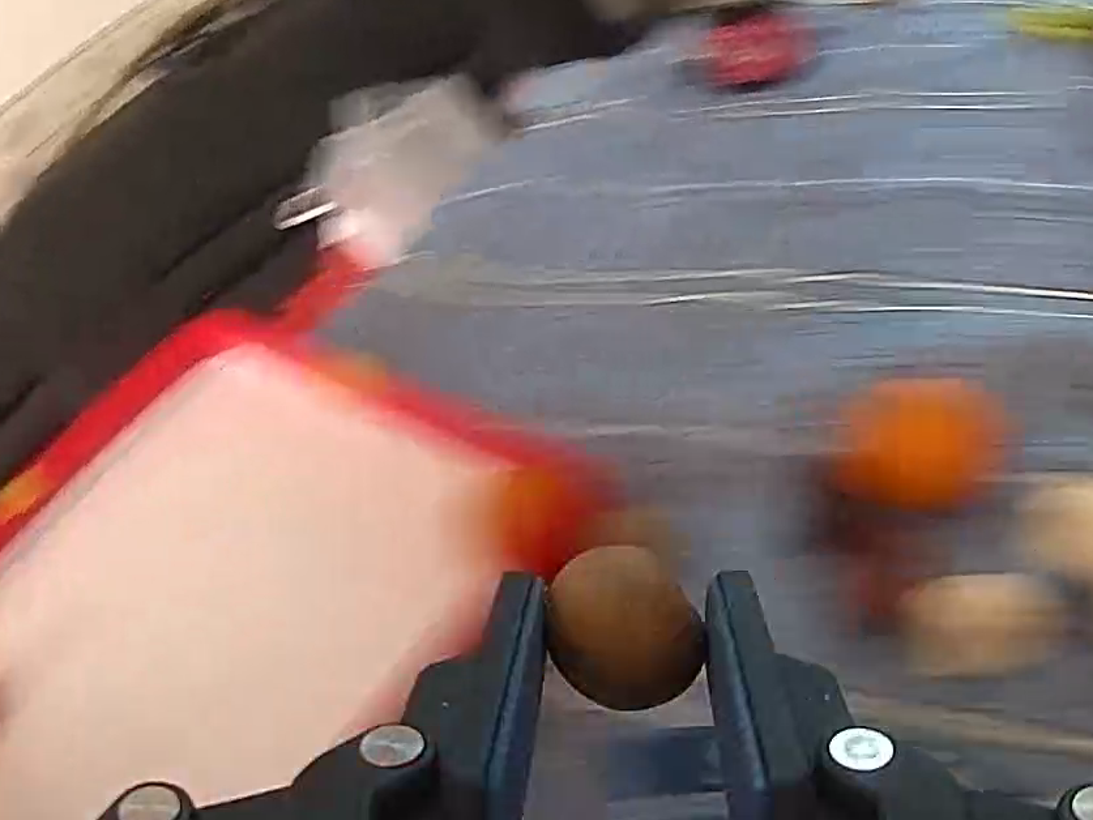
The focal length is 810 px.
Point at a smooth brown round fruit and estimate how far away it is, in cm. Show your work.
Pixel: (626, 630)
Edge pixels: (589, 548), (653, 707)
Apparent span = √((653 − 589)² + (707 − 548)²) = 171 px
True span ≈ 2.5 cm
Depth = focal length × true span / apparent span = 810 × 2.5 / 171 = 11.8 cm
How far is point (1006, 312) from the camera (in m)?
0.229
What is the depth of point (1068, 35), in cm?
34.8
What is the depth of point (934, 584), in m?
0.172
